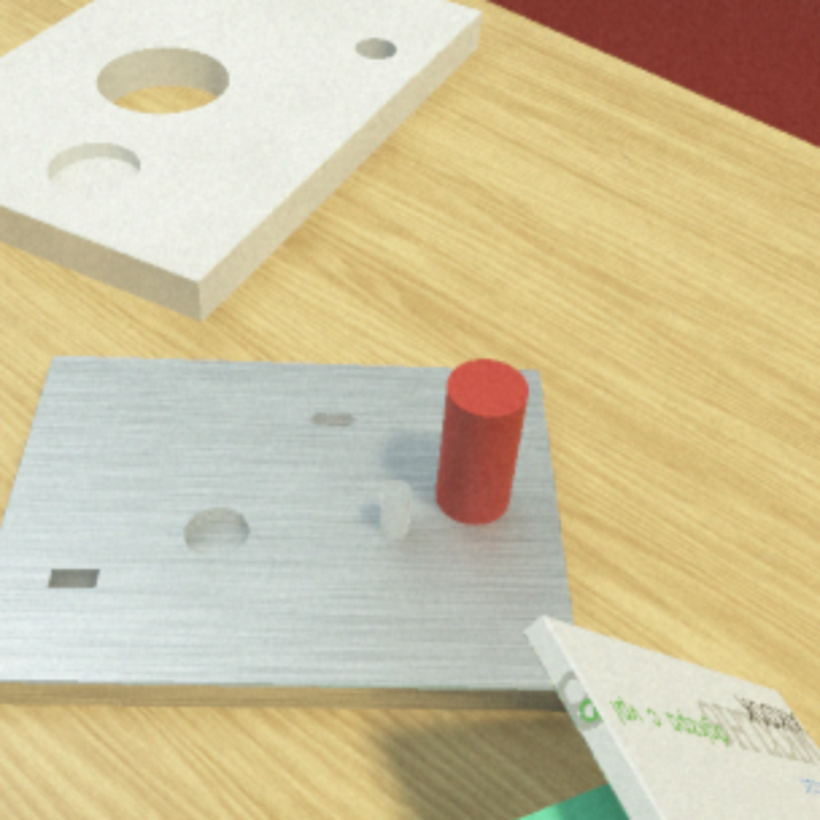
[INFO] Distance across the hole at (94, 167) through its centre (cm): 3
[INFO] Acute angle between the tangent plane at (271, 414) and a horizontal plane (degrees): 0
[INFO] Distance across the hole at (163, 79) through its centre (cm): 5
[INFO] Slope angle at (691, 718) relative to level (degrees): 44
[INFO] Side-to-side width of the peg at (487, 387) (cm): 2
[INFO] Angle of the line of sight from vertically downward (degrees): 44
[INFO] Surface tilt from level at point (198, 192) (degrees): 0
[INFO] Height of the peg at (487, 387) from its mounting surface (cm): 4
